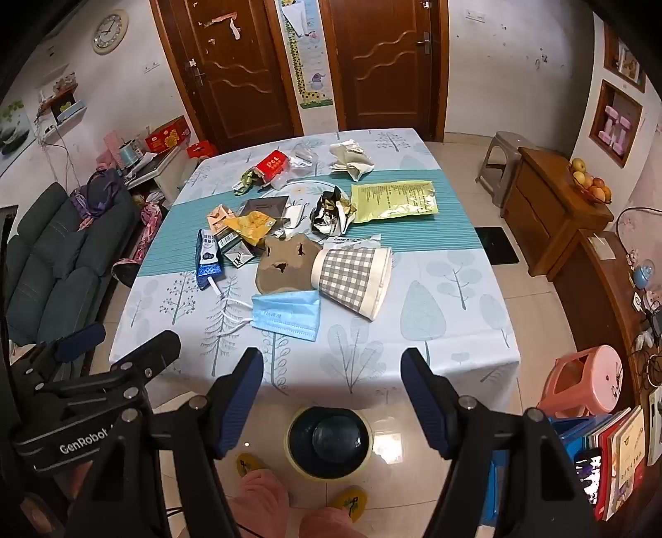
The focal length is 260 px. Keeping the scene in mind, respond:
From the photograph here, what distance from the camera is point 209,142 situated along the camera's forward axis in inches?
70.91

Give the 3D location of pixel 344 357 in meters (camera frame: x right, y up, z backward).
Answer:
(0.015, -0.085, -0.288)

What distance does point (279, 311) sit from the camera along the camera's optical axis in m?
0.310

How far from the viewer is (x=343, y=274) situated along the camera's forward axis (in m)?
0.293

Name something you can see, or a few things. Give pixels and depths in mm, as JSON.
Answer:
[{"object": "bin", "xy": [329, 443], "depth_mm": 772}, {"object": "cup", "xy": [352, 277], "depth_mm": 291}, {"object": "mask", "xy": [290, 315], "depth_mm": 309}]

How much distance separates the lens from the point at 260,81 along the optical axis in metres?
1.532

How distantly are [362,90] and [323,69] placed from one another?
1.383 feet

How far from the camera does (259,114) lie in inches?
70.87

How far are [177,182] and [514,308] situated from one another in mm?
2382

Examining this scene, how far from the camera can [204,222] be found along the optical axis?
0.478 meters

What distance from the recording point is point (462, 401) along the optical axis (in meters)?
0.075

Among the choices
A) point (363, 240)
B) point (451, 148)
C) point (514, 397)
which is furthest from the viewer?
point (451, 148)

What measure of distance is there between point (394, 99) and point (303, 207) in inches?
79.24

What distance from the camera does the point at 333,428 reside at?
2.624ft

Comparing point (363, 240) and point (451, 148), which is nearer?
point (363, 240)

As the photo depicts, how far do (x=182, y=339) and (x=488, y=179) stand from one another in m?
1.866

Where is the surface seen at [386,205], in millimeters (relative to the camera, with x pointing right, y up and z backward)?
(90, 129, -391)

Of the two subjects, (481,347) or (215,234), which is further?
(215,234)
